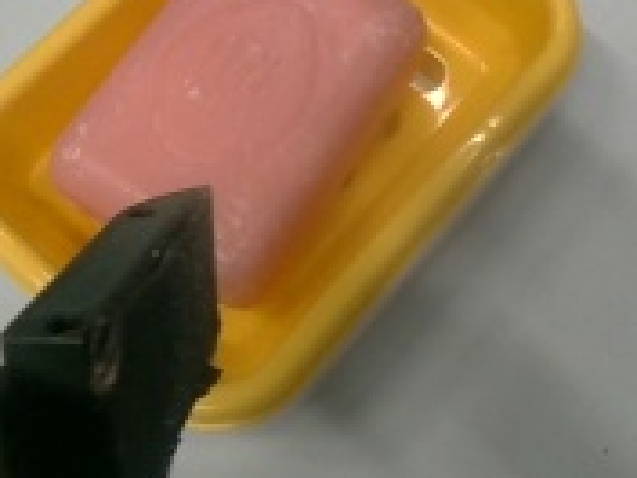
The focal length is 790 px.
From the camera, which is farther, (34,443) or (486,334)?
(486,334)

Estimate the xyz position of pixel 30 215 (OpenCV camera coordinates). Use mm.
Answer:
(-62, -5, 178)

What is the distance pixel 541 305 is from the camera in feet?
0.625

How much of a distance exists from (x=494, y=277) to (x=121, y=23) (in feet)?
0.351

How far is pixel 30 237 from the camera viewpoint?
17.2cm

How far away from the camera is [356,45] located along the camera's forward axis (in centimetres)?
16.6

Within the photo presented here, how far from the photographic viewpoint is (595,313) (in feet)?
0.620

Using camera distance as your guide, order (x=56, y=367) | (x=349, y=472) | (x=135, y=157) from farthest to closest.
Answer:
1. (x=349, y=472)
2. (x=135, y=157)
3. (x=56, y=367)

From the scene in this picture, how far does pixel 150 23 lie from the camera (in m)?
0.187

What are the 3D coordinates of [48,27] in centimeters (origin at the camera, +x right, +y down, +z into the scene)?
(-7.3, -5.8, 22.1)

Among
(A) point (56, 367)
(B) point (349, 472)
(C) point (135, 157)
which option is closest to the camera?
(A) point (56, 367)

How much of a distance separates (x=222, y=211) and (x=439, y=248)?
0.062m

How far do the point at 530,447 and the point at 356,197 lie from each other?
0.234 ft

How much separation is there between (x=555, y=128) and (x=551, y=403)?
71mm

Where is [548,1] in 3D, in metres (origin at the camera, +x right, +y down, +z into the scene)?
(0.052, -0.054, 0.172)

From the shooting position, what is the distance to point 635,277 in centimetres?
19.1

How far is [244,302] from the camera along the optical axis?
0.162m

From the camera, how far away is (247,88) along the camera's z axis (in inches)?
6.48

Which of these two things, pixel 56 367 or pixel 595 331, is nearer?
pixel 56 367

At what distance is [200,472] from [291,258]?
0.058 m

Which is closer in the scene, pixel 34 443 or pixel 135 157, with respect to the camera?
pixel 34 443

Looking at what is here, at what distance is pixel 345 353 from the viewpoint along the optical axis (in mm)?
191

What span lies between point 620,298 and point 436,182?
0.208 feet
